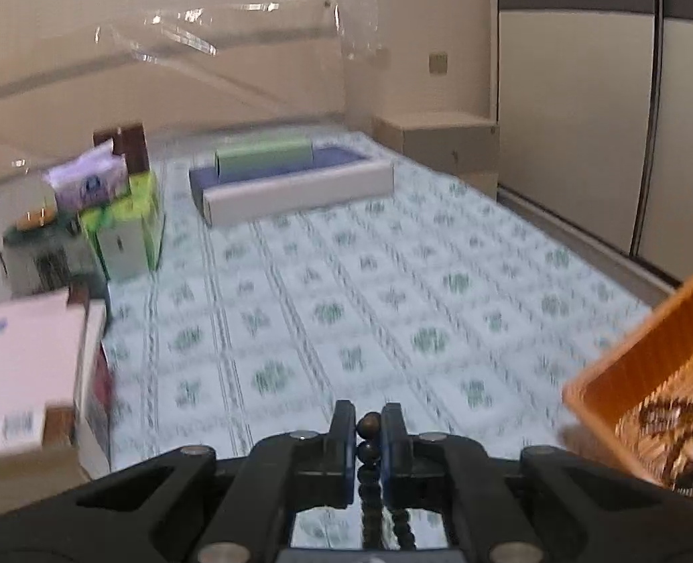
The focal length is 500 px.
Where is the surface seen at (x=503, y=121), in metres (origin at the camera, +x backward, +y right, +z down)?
(-2.009, 0.673, -0.695)

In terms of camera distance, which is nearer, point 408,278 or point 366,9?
point 408,278

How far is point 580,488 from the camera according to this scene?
0.072 meters

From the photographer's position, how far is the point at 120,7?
146.2 cm

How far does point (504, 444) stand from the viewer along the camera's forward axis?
0.384 meters

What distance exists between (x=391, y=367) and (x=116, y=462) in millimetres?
279

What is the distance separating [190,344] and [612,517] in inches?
20.78

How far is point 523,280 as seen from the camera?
2.067 ft

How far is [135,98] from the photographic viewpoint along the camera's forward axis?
1571mm

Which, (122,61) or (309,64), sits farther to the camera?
(309,64)

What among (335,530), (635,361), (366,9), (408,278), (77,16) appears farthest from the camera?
(366,9)

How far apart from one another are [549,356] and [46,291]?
1.888 ft

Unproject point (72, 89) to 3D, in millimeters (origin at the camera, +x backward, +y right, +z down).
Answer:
(-1490, -982, -682)

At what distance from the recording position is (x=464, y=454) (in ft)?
0.302

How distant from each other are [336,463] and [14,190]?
1.657 m

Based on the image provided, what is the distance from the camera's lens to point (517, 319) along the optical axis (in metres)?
0.551

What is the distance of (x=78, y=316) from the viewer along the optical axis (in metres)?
0.419
